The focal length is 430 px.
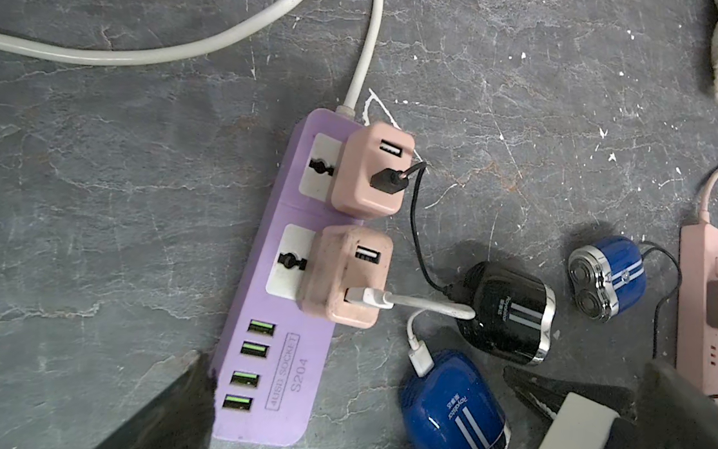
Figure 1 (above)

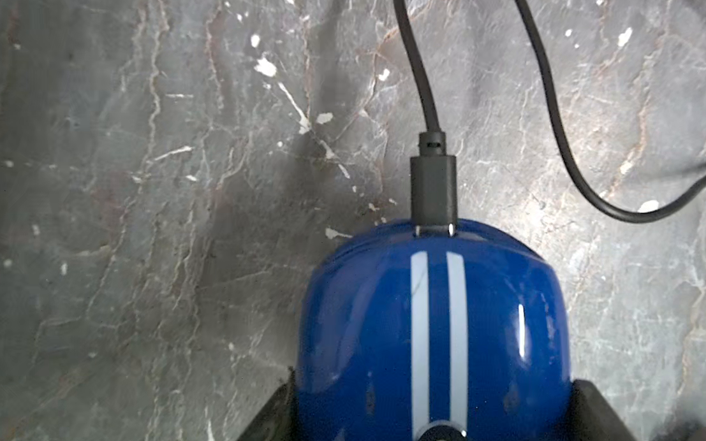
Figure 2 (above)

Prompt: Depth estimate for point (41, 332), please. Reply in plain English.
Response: About 13.8 centimetres.

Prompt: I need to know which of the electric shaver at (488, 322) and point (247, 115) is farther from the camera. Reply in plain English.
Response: Point (247, 115), by depth.

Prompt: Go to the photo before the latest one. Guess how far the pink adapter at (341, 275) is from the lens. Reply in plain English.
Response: It's roughly 19.7 centimetres from the lens.

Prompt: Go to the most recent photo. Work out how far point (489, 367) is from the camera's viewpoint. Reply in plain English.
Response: Maybe 7.3 centimetres.

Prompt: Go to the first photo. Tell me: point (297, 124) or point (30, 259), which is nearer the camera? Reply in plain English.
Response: Looks like point (30, 259).

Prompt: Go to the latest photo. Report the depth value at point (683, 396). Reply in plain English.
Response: Around 14.2 centimetres.

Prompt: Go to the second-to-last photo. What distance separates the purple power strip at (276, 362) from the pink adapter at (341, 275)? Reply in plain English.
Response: Roughly 6.2 centimetres.

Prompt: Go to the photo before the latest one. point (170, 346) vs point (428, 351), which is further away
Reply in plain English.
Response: Point (428, 351) is the farther one.

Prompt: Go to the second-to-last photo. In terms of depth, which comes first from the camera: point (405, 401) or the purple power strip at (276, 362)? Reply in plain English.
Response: The purple power strip at (276, 362) is nearer.

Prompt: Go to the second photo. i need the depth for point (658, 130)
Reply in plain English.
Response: The depth is 12.3 centimetres.

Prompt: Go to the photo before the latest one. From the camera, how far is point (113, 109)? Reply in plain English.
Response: That's 23.7 centimetres.

